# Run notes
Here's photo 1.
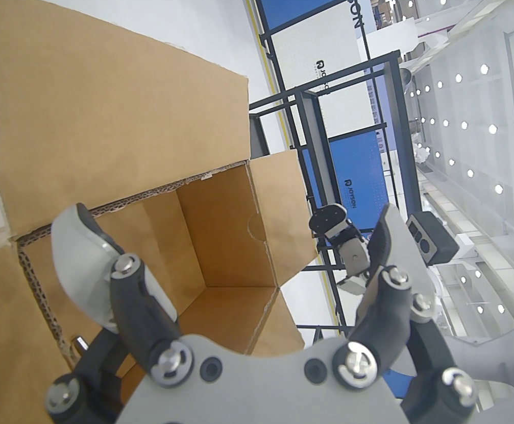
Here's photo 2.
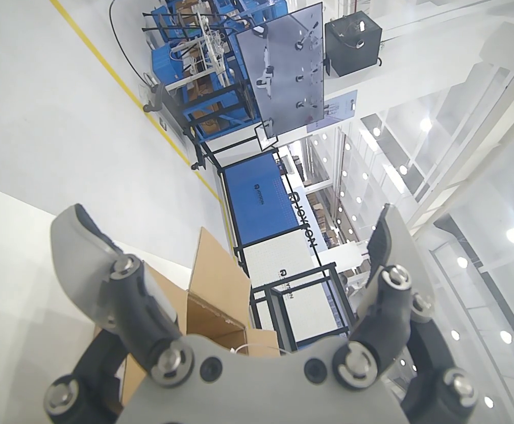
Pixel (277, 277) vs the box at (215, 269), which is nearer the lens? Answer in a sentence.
The box at (215, 269) is nearer the lens.
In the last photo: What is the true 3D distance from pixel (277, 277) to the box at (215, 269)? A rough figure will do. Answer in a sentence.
The distance is about 3014 millimetres.
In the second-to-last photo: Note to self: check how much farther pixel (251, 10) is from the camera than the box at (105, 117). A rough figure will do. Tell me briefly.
2442 millimetres farther.
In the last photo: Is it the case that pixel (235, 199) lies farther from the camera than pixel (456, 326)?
No
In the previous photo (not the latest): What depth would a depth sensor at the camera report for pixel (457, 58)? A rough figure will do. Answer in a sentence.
It's roughly 4425 millimetres from the lens.
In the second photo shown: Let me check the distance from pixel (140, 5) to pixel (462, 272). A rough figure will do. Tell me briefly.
About 7499 millimetres apart.
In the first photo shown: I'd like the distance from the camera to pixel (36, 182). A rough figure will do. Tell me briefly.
Roughly 120 millimetres.
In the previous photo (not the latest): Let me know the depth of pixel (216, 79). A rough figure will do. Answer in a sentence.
That's 261 millimetres.
